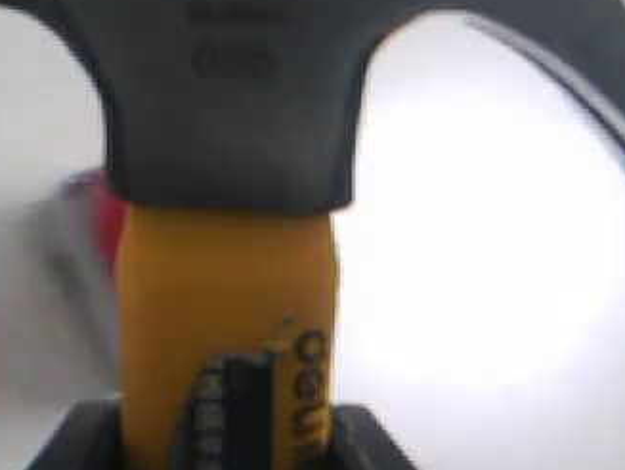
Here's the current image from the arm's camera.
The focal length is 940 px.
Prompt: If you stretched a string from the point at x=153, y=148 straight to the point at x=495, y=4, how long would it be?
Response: About 3.4 cm

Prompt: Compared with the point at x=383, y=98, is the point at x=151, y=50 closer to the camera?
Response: Yep

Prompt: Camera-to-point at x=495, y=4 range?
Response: About 8.7 cm

